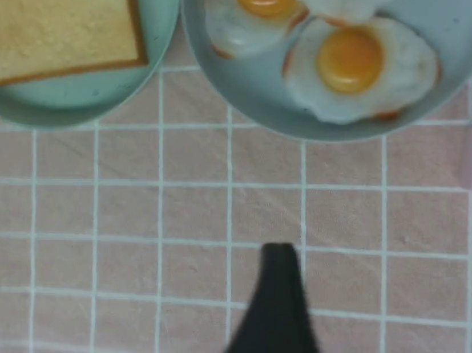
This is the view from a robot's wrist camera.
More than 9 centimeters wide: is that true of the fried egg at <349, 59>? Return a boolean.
False
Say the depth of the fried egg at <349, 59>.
Around 31.0 centimeters.
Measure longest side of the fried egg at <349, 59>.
Around 8.9 centimeters.
